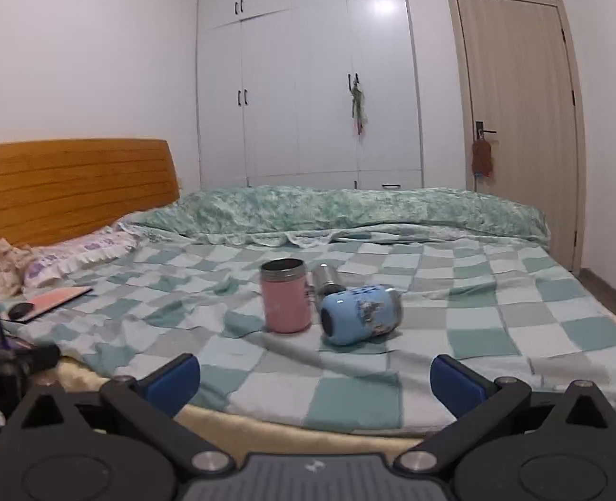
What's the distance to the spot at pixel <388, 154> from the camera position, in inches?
90.8 in

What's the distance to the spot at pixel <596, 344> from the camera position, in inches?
14.8 in

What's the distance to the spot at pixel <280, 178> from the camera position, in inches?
101.9 in

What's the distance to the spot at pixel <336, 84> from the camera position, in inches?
90.8 in

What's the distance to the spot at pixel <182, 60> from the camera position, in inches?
96.0 in

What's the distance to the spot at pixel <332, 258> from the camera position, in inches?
40.6 in

